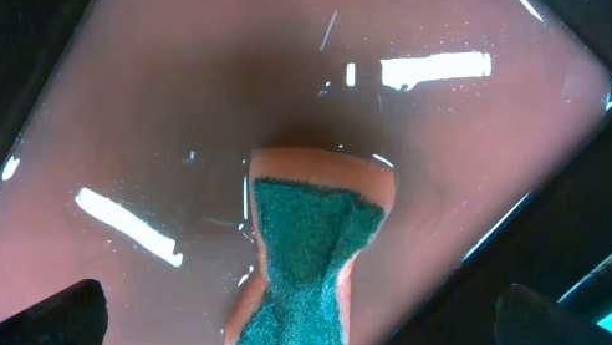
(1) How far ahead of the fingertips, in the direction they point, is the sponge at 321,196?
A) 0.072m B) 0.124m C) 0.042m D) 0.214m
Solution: C)
